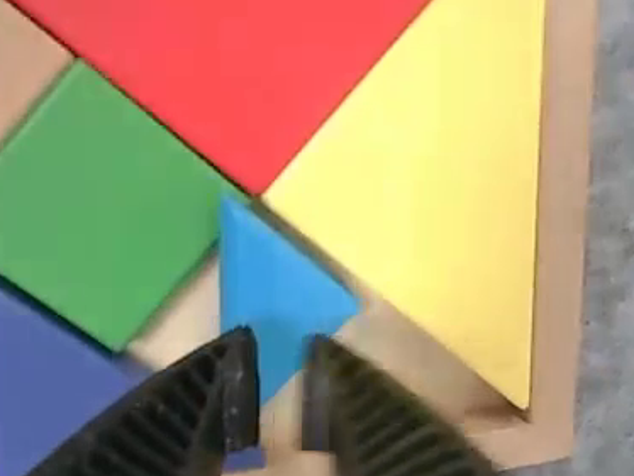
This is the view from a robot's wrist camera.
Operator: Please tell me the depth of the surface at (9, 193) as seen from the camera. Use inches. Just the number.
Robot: 5.2
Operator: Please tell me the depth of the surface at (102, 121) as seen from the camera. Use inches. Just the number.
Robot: 5.2
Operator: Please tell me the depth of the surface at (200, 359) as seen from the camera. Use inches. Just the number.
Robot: 4.8
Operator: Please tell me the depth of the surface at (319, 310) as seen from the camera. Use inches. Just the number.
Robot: 5.7
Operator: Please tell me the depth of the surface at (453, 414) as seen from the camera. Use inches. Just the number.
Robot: 6.4
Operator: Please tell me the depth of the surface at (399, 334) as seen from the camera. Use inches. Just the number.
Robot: 6.1
